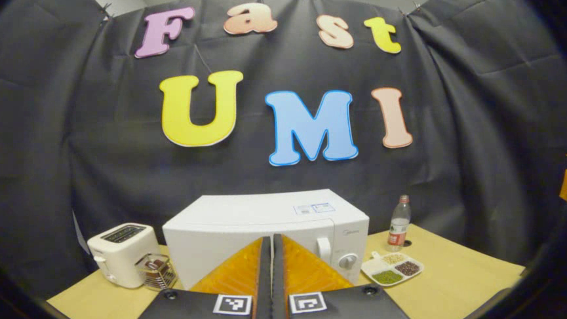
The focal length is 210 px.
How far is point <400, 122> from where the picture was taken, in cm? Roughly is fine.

89 cm

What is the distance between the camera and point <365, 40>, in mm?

890 mm

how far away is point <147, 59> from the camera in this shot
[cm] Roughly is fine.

72 cm

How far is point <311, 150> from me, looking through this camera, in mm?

822 mm

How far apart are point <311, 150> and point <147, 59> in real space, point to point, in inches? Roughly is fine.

35 in

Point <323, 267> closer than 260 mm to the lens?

yes

